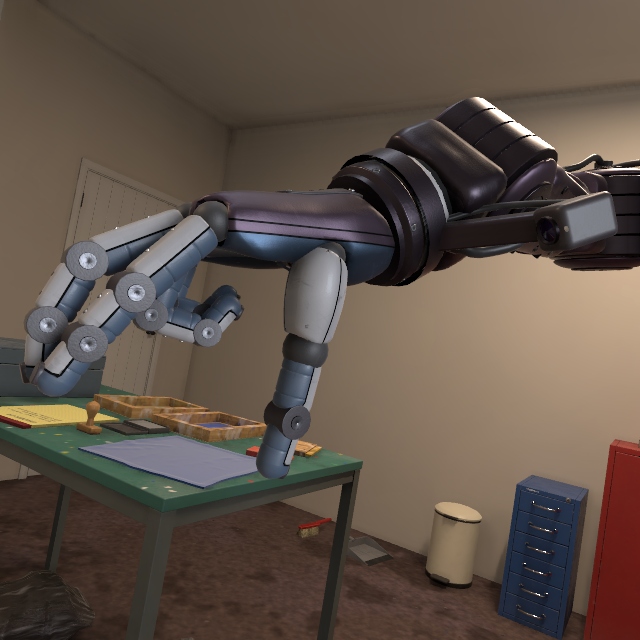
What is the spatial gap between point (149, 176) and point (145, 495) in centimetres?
330.7

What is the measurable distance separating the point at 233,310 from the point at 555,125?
3.353 m

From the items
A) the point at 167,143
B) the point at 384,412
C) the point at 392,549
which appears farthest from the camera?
the point at 167,143

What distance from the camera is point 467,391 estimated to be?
310.2cm

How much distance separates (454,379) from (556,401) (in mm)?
572

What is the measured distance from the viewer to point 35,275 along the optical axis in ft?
10.452

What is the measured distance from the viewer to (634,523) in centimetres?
221.1

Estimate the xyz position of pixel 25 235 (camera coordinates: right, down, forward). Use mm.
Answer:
(-1747, -501, 3110)

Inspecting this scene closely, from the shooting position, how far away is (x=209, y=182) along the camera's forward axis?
4288 mm

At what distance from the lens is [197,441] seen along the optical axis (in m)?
1.396

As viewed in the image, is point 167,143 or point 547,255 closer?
point 547,255

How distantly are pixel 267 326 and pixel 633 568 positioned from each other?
8.682 ft

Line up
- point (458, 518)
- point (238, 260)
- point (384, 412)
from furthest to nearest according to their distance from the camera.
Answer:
point (384, 412), point (458, 518), point (238, 260)

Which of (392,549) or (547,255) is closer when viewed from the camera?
(547,255)

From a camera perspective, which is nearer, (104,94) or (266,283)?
(104,94)

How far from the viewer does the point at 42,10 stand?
120.00 inches

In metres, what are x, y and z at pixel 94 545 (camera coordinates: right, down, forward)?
(-1.072, 1.072, 2.491)

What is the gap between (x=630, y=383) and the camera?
8.775 ft

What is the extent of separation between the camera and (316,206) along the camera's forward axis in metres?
0.204

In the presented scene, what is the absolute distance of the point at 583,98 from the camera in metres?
2.986

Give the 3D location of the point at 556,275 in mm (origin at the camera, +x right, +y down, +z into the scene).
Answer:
(1323, -249, 2932)

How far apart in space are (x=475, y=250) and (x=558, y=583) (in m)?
2.646

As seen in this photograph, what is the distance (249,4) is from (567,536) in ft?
9.956
